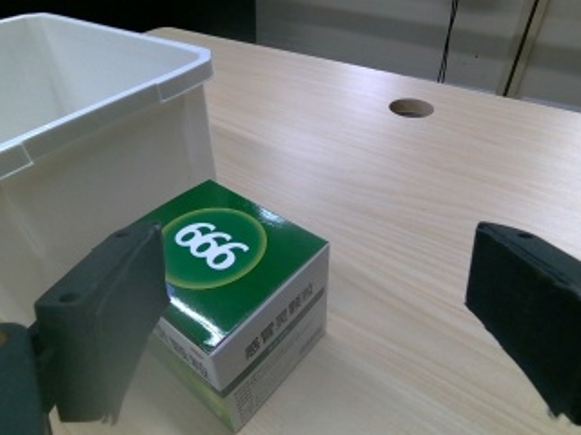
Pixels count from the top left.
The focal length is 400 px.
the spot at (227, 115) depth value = 46.7 cm
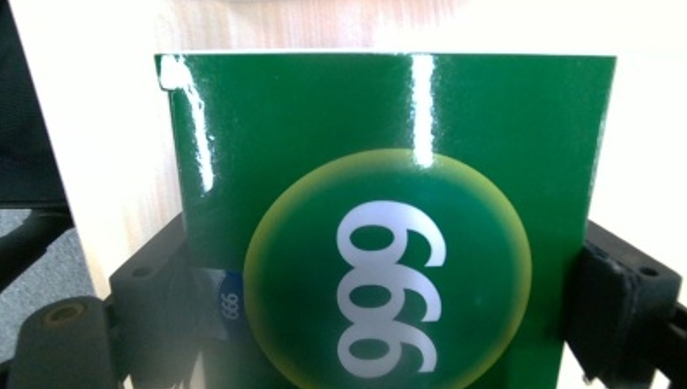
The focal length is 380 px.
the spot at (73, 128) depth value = 21.2 cm
